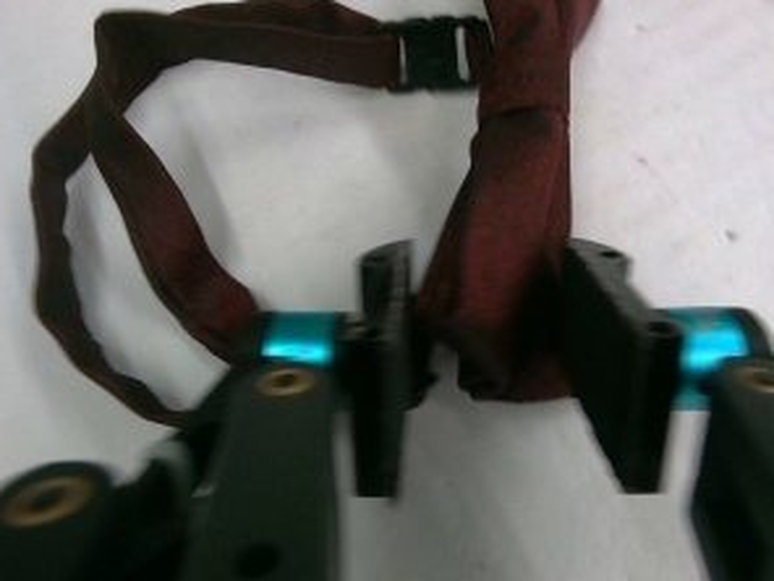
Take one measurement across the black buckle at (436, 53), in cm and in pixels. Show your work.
True size ≈ 1.6 cm
Edges: (434, 20), (439, 87)
Size in the image = √((439 - 434)² + (87 - 20)²) = 67 px
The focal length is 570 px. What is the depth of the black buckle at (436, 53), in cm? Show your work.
Depth = focal length × true size / size in the image = 570 × 1.6 / 67 = 13.6 cm
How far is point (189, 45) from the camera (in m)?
0.142
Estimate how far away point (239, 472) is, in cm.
5.3
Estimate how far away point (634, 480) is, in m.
0.075
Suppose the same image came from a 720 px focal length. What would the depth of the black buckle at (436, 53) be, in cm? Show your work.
Depth = focal length × true size / size in the image = 720 × 1.6 / 67 = 17.2 cm
